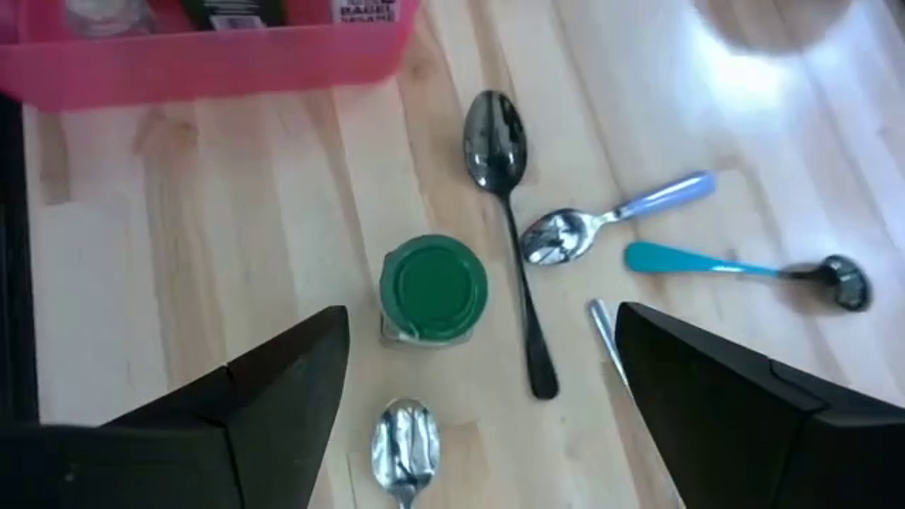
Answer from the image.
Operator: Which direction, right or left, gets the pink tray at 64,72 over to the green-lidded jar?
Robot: Right.
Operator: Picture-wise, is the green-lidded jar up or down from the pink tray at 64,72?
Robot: Down.
